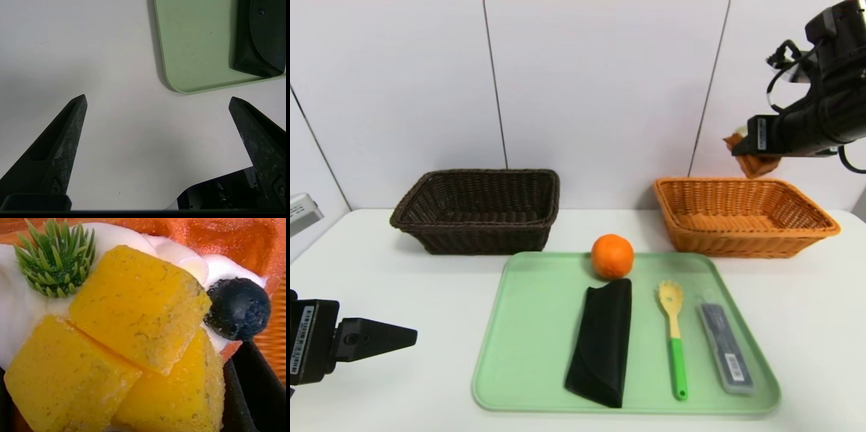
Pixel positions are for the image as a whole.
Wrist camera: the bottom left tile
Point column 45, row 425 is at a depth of 8cm.
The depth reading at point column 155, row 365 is 8cm.
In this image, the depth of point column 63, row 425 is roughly 8cm.
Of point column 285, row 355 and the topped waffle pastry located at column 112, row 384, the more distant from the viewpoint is point column 285, row 355.
